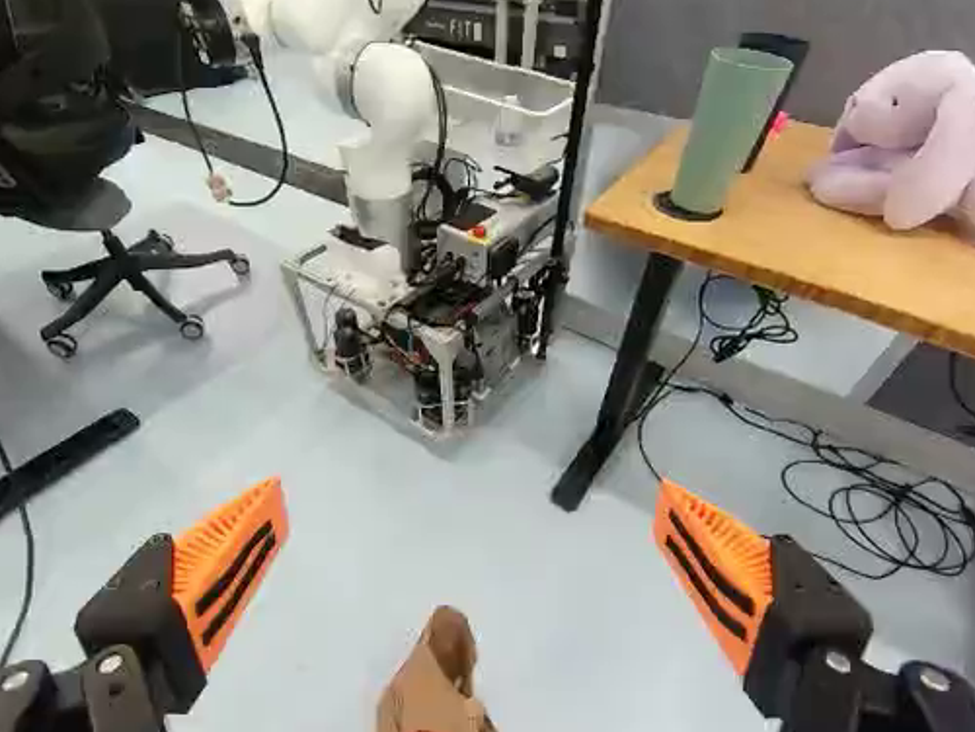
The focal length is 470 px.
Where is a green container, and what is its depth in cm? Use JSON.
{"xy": [745, 81], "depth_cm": 48.6}
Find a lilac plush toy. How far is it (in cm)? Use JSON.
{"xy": [923, 153], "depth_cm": 50.6}
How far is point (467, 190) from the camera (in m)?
1.031
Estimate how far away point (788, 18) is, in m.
0.789
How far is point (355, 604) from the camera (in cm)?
95.2
